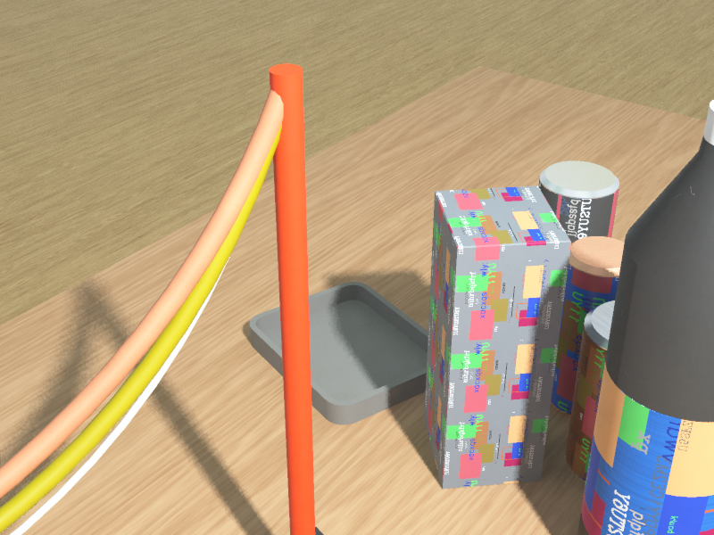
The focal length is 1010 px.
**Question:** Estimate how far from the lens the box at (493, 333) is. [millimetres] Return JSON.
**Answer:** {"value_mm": 635}

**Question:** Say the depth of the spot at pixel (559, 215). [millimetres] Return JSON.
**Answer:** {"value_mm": 836}

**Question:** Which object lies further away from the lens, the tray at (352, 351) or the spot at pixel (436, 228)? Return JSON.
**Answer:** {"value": "tray at (352, 351)"}

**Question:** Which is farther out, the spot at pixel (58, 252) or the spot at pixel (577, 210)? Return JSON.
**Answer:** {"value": "spot at pixel (58, 252)"}

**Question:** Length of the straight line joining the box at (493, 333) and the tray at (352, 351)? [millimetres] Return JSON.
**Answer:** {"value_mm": 219}

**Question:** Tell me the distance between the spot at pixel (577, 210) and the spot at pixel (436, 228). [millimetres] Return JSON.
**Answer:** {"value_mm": 209}

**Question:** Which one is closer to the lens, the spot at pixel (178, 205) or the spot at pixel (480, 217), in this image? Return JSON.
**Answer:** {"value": "spot at pixel (480, 217)"}

